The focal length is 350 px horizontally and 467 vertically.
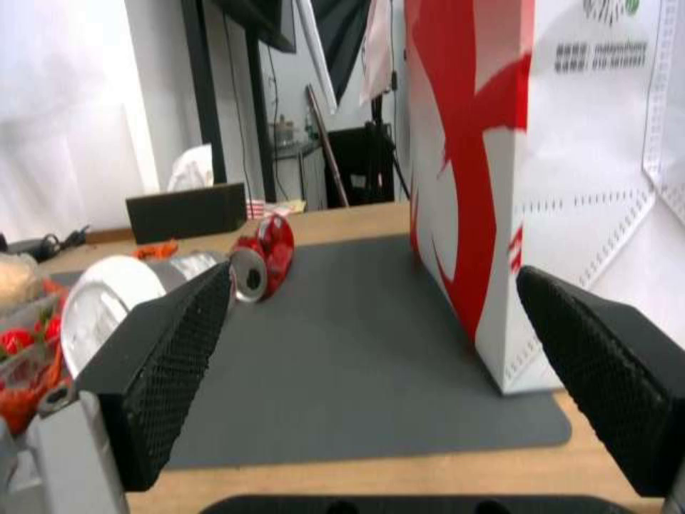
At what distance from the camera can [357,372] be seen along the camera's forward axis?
0.285 metres

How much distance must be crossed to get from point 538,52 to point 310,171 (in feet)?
7.416

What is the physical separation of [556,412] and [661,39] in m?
0.170

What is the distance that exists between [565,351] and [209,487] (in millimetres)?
200

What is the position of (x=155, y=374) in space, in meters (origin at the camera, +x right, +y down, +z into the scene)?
(-0.041, 0.019, 0.076)

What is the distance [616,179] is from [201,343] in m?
0.230

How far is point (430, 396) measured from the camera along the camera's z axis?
249mm

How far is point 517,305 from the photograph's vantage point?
0.217 m

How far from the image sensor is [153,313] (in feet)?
0.291

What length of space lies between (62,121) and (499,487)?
104.1 cm

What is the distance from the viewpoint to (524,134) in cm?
19.0

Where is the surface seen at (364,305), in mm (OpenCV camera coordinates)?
(24, 37, 383)

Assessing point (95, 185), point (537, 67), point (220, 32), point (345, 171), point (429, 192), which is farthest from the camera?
point (345, 171)

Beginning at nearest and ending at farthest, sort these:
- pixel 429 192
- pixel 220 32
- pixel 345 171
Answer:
pixel 429 192 < pixel 220 32 < pixel 345 171

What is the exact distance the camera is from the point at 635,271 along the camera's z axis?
21.2 centimetres

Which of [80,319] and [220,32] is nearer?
[80,319]

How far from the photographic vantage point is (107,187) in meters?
0.815

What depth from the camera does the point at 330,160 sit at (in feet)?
8.757

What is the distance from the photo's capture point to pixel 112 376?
71 millimetres

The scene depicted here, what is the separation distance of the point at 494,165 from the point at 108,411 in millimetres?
213

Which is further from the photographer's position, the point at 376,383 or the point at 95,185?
the point at 95,185

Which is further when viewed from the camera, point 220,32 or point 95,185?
point 220,32

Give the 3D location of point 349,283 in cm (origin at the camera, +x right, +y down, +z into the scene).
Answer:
(1.0, 2.1, 43.8)
